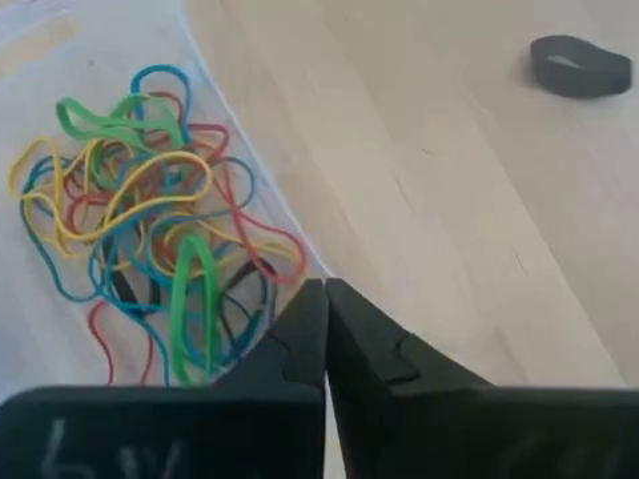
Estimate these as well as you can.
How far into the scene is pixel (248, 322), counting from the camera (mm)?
222 mm

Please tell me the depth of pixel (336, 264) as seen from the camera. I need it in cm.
24.3 cm

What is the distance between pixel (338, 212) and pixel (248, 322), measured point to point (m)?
0.079 m

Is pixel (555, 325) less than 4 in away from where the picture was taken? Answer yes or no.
no

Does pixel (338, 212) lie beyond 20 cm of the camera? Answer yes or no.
yes

